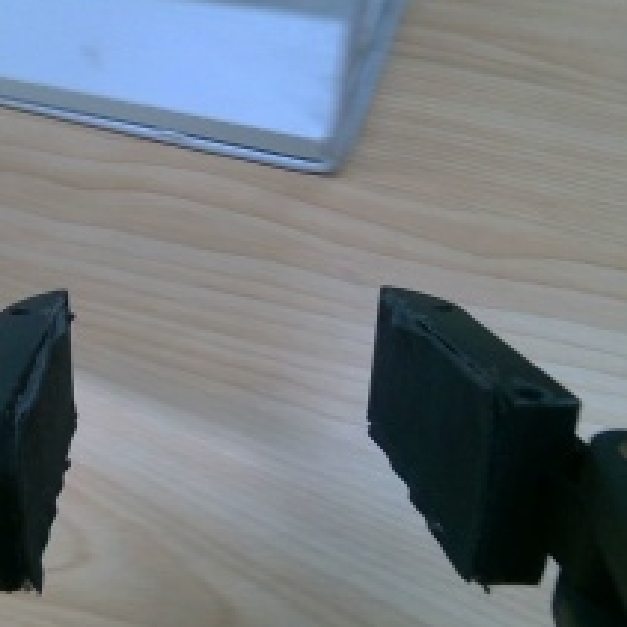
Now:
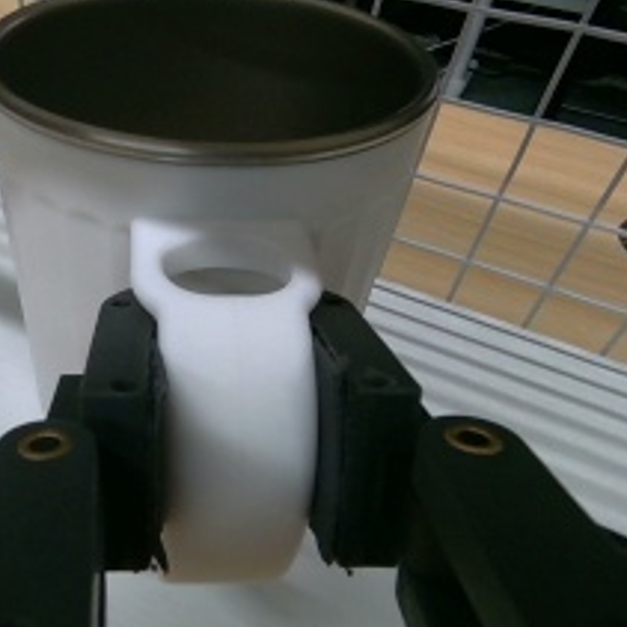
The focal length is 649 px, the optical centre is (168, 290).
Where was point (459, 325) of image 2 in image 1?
out of view
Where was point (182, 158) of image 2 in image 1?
out of view
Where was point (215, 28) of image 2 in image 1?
out of view
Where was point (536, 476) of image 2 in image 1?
on the gripper
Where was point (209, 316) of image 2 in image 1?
out of view
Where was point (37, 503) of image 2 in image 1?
on the gripper
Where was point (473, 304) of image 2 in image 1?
out of view
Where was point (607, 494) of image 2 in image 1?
out of view
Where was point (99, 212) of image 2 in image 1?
out of view
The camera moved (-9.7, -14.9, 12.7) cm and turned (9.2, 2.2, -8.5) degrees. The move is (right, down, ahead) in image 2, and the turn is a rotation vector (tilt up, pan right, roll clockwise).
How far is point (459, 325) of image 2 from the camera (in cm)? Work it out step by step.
Same point in image 1: out of view, so can't triangulate
Depth ~ 21.6 cm
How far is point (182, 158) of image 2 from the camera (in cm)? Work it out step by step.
Same point in image 1: out of view, so can't triangulate
Depth ~ 8.2 cm
